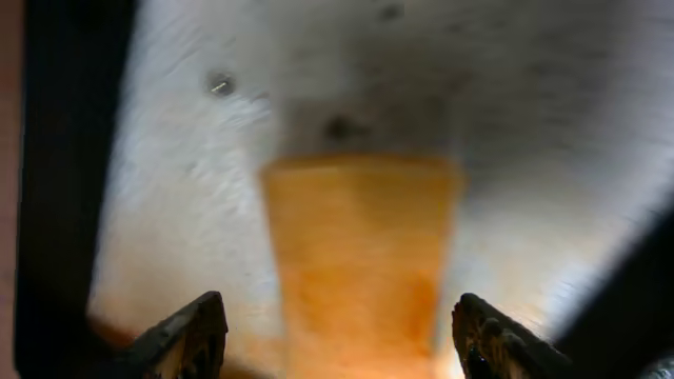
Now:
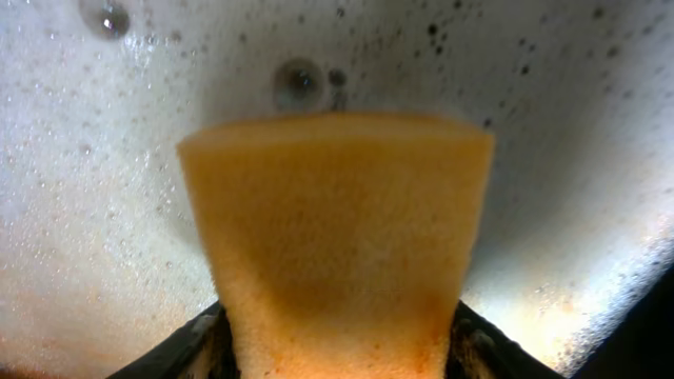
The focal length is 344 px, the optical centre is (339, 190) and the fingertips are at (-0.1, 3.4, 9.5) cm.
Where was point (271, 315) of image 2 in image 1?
[310, 289]
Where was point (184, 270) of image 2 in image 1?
[248, 256]
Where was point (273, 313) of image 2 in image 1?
[312, 288]
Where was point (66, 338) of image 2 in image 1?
[149, 299]
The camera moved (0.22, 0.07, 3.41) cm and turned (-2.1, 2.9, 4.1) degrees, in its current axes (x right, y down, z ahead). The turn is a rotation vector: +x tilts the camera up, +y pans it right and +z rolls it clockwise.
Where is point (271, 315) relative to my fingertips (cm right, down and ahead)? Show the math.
In image 1: (310, 289)
Lens distortion: small
Without the rotation = (310, 289) rotated by (2.1, -2.9, -4.1) degrees = (299, 278)
Shift in y = 278 - 315 = -37 px
Pixels from centre = 278 - 190 = 88 px
Depth = (focal length × move down - pixels from centre × move ahead) / shift = (344 × 0.07 - 88 × 3.41) / (-37) = (24.08 - 300.08) / (-37) = -276 / (-37) = 7.5 cm
Right of the camera = (x - centre x) × depth / focal length = (271 - 339) × 7.5 / 344 = -1.5 cm
Down from the camera = (y - centre y) × depth / focal length = (315 - 190) × 7.5 / 344 = 2.7 cm
From the fingertips = (right, down, depth) - fingertips = (-1.5, 2.7, 7.5) - (-0.1, 3.4, 9.5) = (-1.4, -0.7, -2.0) cm
Between the fingers? maybe
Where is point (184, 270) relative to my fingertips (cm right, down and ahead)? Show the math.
In image 1: (248, 256)
Lens distortion: small
Without the rotation = (248, 256) rotated by (2.1, -2.9, -4.1) degrees = (234, 251)
Shift in x = 234 - 184 = 50 px
Pixels from centre = 234 - 339 = -105 px
Depth = (focal length × move right - pixels from centre × move ahead) / shift = (344 × 0.22 - (-105) × 3.41) / 50 = (75.68 - (-358.05)) / 50 = 433.73 / 50 = 8.7 cm
Right of the camera = (x - centre x) × depth / focal length = (184 - 339) × 8.7 / 344 = -3.9 cm
Down from the camera = (y - centre y) × depth / focal length = (270 - 190) × 8.7 / 344 = 2.0 cm
From the fingertips = (right, down, depth) - fingertips = (-3.9, 2.0, 8.7) - (-0.1, 3.4, 9.5) = (-3.8, -1.4, -0.8) cm
Between the fingers? maybe
